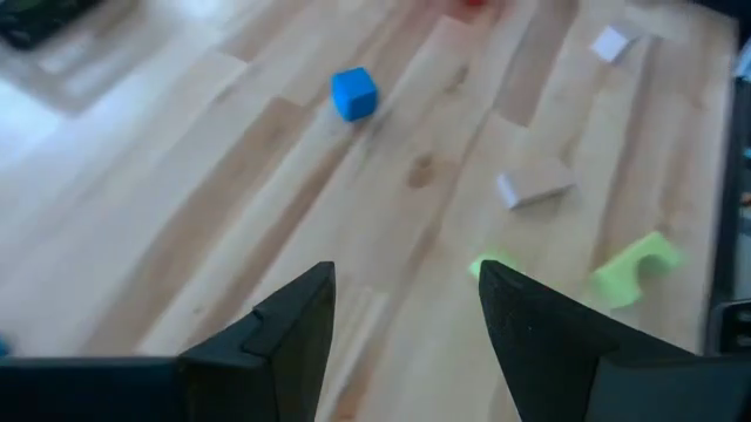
Am I, at my fingertips, closer than 60 cm to the small tan cube at (530, 183)? Reply YES or NO.
YES

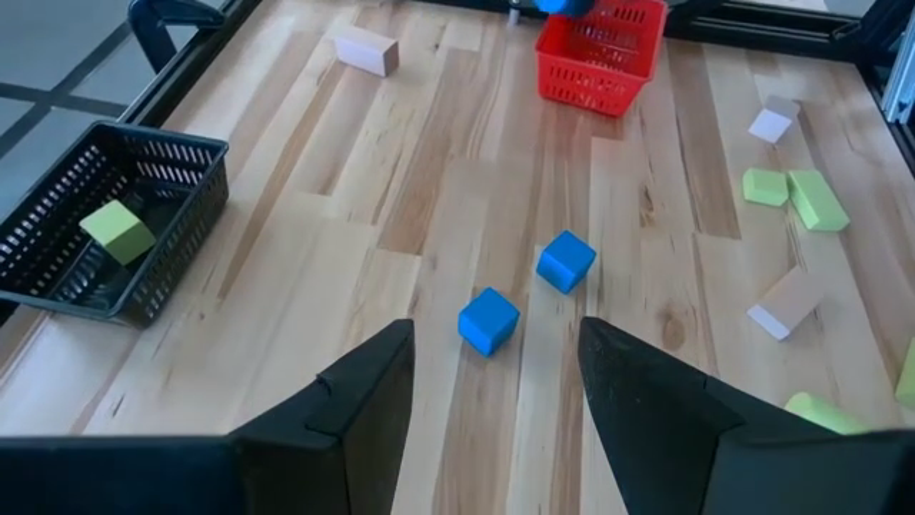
Am I, at my fingertips, closer than 70 cm to the tan wooden block at (792, 299)? Reply YES or NO.
YES

